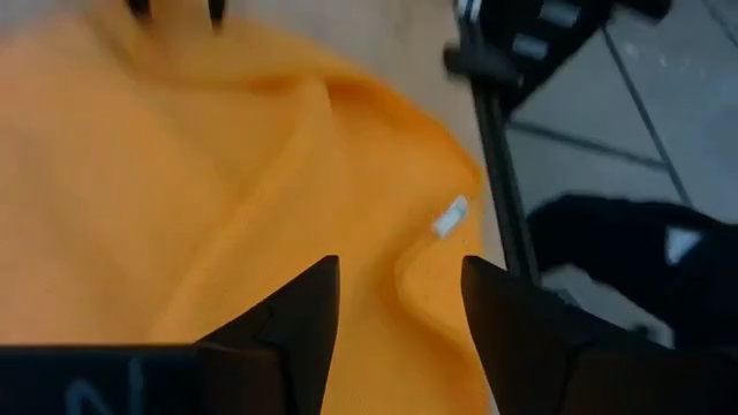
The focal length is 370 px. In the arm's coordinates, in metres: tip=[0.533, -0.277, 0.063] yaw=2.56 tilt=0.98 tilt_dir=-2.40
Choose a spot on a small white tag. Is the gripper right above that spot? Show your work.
Small white tag: pixel (444, 225)
Where the gripper would land: (349, 328)
Error right in the image ≈ 0.047 m
Error up in the image ≈ 0.057 m
Image right, in the arm's axes = (cos(yaw), sin(yaw)) = (cos(2.56), sin(2.56)) = (-0.836, 0.549)
Image up, in the arm's axes = (-sin(yaw), cos(yaw)) = (-0.549, -0.836)
Move = error right × image right + error up × image up = 0.047 × (-0.836, 0.549) + 0.057 × (-0.549, -0.836) = (-0.071, -0.022) m
New position = tip + move = (0.533, -0.277) + (-0.071, -0.022) = (0.462, -0.299) m
Distance to move = √((-0.071)² + (-0.022)²) = 0.074 m
Lined up (within 0.02 m)? 0.074 ≥ 0.02, so no
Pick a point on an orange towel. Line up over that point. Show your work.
Orange towel: pixel (216, 159)
Where the gripper would land: (349, 328)
Error right in the image ≈ -0.067 m
Error up in the image ≈ 0.067 m
Image right, in the arm's axes = (cos(yaw), sin(yaw)) = (cos(2.56), sin(2.56)) = (-0.836, 0.549)
Image up, in the arm's axes = (-sin(yaw), cos(yaw)) = (-0.549, -0.836)
Move = error right × image right + error up × image up = -0.067 × (-0.836, 0.549) + 0.067 × (-0.549, -0.836) = (0.019, -0.093) m
New position = tip + move = (0.533, -0.277) + (0.019, -0.093) = (0.552, -0.370) m
Distance to move = √(0.019² + (-0.093)²) = 0.095 m
Already lined up (within 0.02 m)? 0.095 ≥ 0.02, so no
